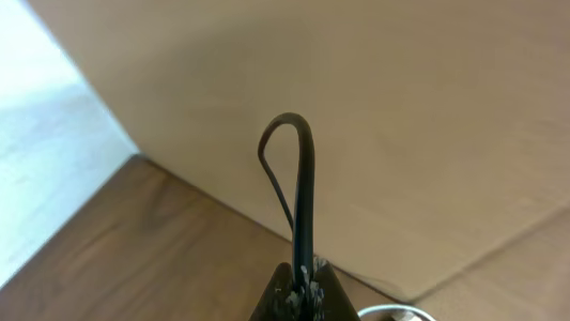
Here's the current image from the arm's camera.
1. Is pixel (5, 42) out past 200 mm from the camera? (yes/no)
yes
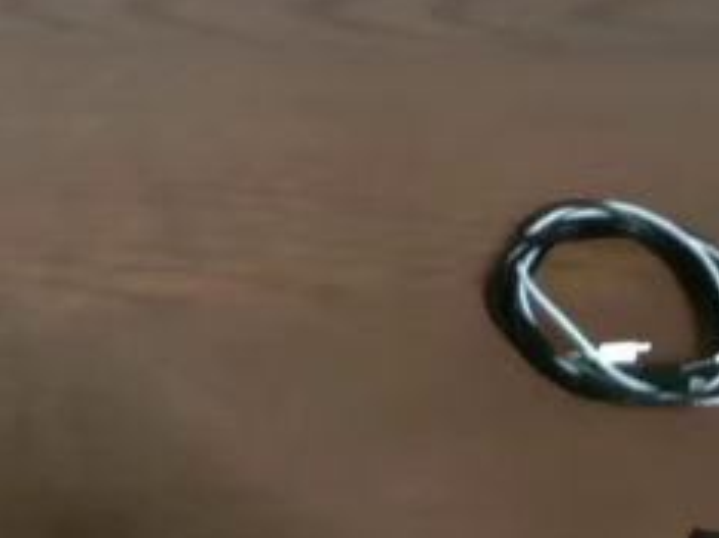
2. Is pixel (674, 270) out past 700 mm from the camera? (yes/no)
no
